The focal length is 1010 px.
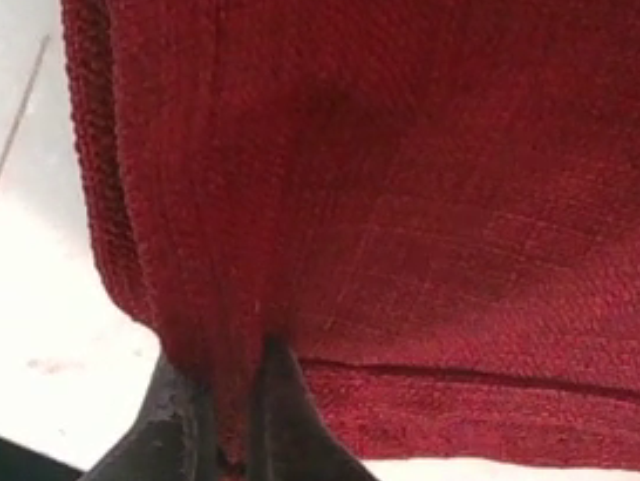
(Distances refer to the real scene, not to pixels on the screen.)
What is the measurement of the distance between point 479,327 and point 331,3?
61 mm

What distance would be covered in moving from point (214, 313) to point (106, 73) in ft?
0.113

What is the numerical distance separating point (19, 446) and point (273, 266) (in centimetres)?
7.1

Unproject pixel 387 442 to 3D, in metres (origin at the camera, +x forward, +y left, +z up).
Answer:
(0.169, -0.011, -0.033)

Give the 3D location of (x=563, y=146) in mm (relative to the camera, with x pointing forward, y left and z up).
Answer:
(123, -29, 11)

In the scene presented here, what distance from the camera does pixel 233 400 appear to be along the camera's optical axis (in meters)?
0.122

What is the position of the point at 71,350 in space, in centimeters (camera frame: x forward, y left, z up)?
(15.0, 3.8, -1.7)

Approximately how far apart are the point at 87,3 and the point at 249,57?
0.70 inches

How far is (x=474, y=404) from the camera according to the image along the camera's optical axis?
162mm

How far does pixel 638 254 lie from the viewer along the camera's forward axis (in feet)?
0.452

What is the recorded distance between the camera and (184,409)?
11.1 centimetres

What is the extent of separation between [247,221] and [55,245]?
0.028 metres

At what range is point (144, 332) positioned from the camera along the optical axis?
0.484ft

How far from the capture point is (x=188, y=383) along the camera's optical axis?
0.395 ft

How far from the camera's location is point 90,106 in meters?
0.110

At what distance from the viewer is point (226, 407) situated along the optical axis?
4.73 inches

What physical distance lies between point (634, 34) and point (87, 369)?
3.59 inches

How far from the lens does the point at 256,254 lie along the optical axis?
0.128 meters
